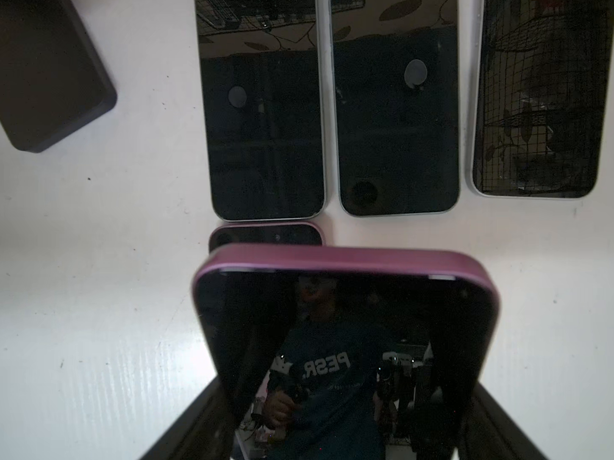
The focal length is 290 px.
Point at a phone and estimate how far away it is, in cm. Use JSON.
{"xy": [257, 14], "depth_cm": 16.4}
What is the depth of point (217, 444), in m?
0.07
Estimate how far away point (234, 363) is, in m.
0.08
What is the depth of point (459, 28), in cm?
16.6
